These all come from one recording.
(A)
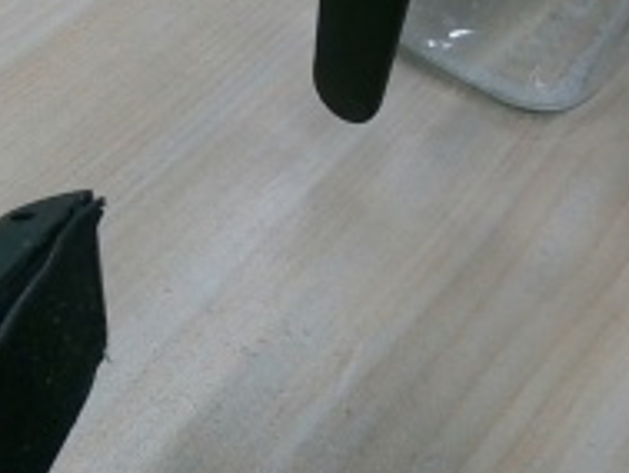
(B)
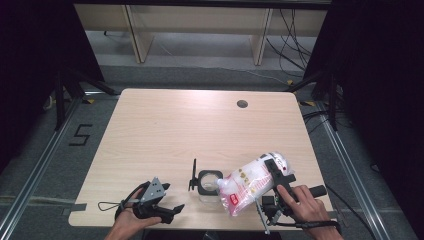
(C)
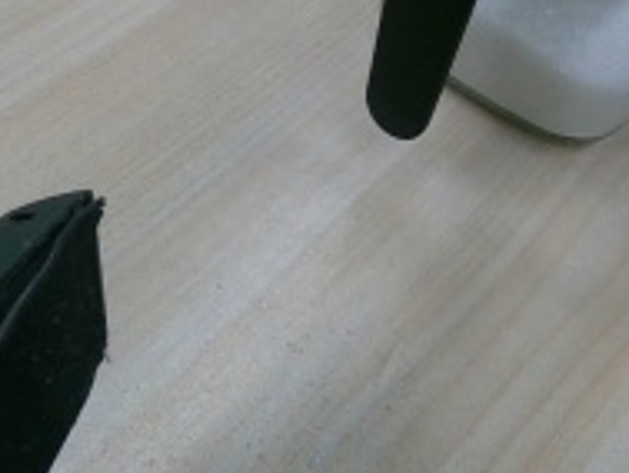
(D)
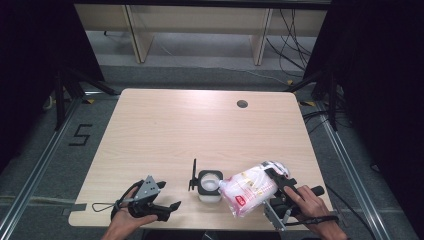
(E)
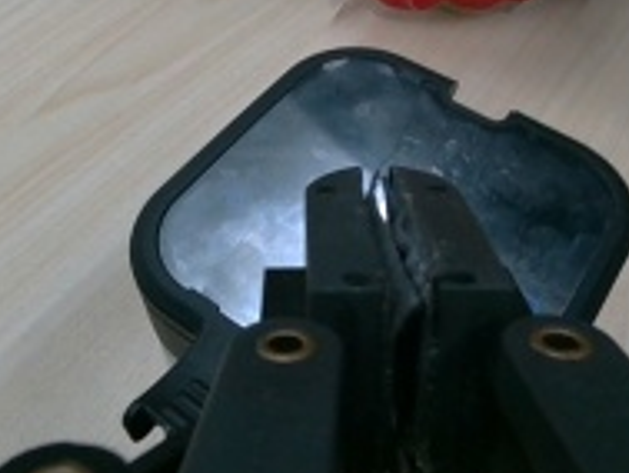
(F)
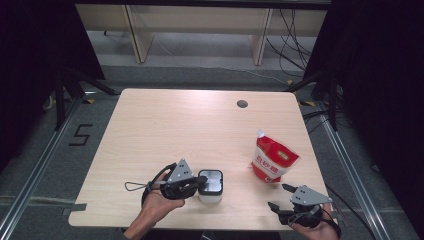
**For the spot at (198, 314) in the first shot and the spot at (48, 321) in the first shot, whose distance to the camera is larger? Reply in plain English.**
That's the spot at (198, 314) in the first shot.

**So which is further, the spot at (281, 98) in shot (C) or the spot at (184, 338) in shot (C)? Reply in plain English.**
I think the spot at (281, 98) in shot (C).

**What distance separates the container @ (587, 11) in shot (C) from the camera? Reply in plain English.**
That's 14 cm.

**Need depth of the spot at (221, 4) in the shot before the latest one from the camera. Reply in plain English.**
Depth: 29 cm.

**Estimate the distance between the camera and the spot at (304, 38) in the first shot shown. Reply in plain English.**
18 cm, roughly.

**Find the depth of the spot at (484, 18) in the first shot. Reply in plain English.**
Close to 18 cm.

